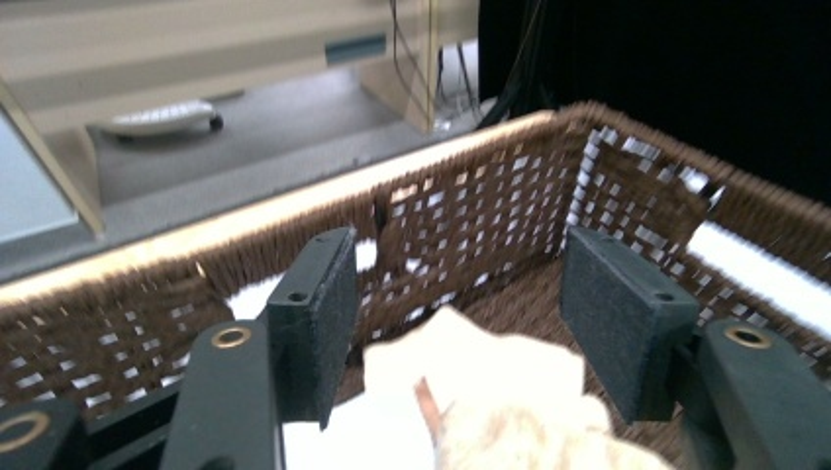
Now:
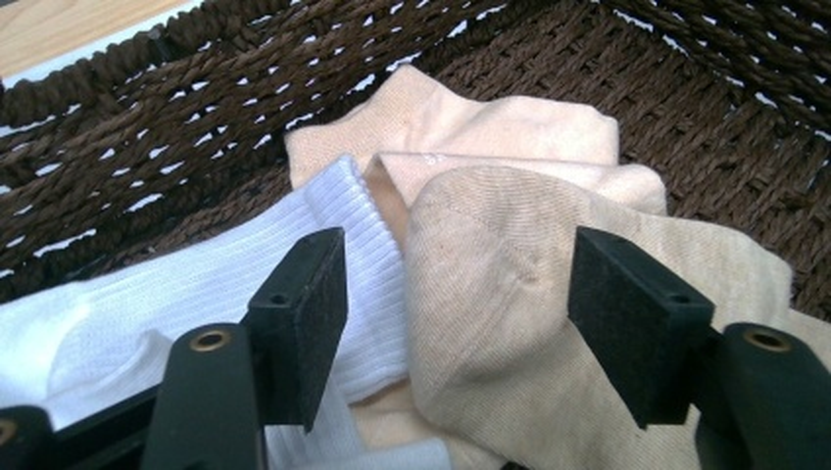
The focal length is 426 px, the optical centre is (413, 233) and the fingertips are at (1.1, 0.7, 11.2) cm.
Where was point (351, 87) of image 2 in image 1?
[408, 316]
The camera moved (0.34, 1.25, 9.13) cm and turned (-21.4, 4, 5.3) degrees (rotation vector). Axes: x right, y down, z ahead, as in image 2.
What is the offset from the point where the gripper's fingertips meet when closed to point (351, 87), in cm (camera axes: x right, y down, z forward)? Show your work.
In image 1: (408, 316)
Lens distortion: small
Without the rotation = (408, 316) rotated by (21.4, -4, -5.3) degrees = (378, 157)
Disparity in y = 157 - 87 = 70 px
Pixels from centre = 157 - 233 = -76 px
Depth = (focal length * move down - pixels from centre * move ahead) / disparity = (426 * 1.25 - (-76) * 9.13) / 70 = (532.5 - (-693.88)) / 70 = 1226.38 / 70 = 17.5 cm
Right of the camera = (x - centre x) * depth / focal length = (351 - 413) * 17.5 / 426 = -2.5 cm
Down from the camera = (y - centre y) * depth / focal length = (87 - 233) * 17.5 / 426 = -6.0 cm
From the fingertips = (right, down, depth) - fingertips = (-2.5, -6.0, 17.5) - (1.1, 0.7, 11.2) = (-3.6, -6.7, 6.3) cm
Between the fingers? no
